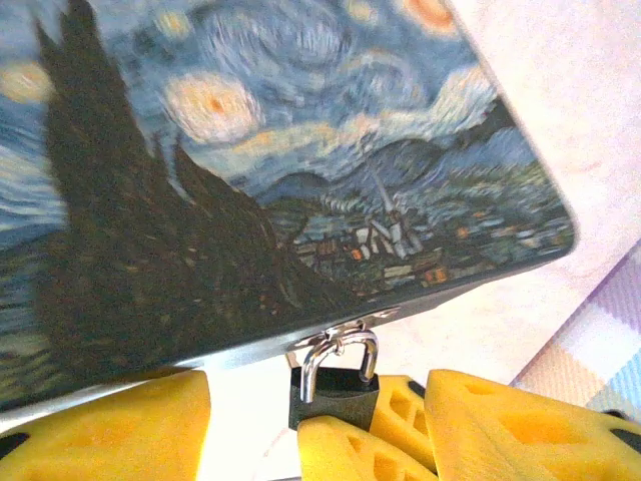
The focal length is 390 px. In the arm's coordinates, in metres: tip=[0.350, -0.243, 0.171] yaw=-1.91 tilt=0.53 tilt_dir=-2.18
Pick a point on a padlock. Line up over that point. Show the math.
Padlock: at (342, 393)
Spot straight below the gripper: (172, 169)
Gap right in the picture ~ 0.020 m
Gap up in the picture ~ -0.039 m
Picture right, in the arm's axes = (cos(yaw), sin(yaw)) = (cos(-1.91), sin(-1.91)) = (-0.333, -0.943)
Picture up, in the arm's axes = (-sin(yaw), cos(yaw)) = (0.943, -0.333)
Move = gap right * picture right + gap up * picture up = 0.020 * (-0.333, -0.943) + (-0.039) * (0.943, -0.333) = (-0.043, -0.006) m
New position = tip + move = (0.350, -0.243) + (-0.043, -0.006) = (0.307, -0.249) m
Length of the move = sqrt((-0.043)**2 + (-0.006)**2) = 0.043 m
Already lined up (within 0.02 m)? 0.043 >= 0.02, so no
